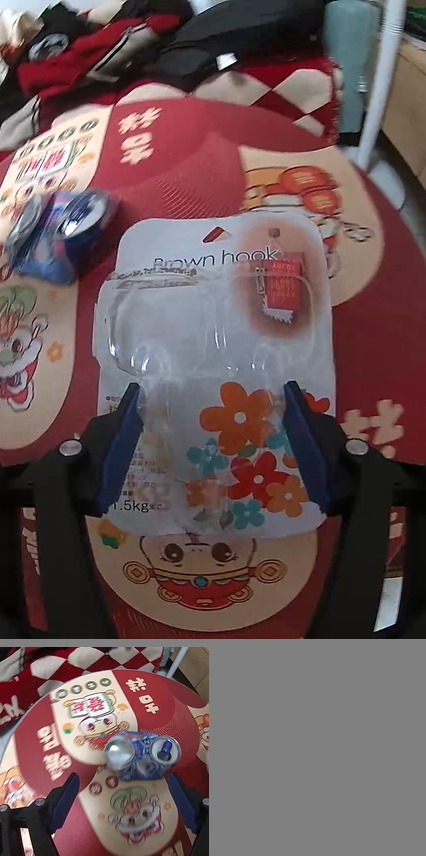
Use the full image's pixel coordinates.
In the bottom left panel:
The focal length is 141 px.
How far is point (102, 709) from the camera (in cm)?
26.4
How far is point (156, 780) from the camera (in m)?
0.232
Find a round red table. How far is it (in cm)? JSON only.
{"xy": [179, 712], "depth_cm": 29.8}
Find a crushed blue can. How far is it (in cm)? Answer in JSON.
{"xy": [142, 755], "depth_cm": 23.1}
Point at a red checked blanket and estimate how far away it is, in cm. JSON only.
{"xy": [101, 659], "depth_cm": 54.6}
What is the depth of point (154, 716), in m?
0.281
